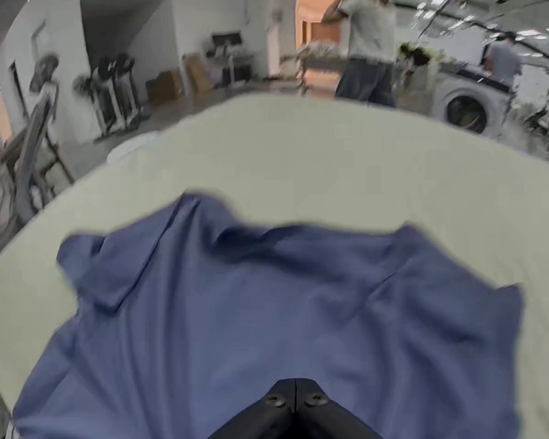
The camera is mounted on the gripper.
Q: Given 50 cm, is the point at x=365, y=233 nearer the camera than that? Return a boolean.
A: True
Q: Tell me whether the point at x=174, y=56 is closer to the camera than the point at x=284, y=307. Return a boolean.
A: False
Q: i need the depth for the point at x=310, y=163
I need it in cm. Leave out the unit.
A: 45.7
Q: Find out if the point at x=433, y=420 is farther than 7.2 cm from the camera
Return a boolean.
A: True
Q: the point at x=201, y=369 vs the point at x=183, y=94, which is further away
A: point at x=183, y=94
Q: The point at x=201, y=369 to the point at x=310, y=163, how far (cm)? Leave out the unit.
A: 37.5
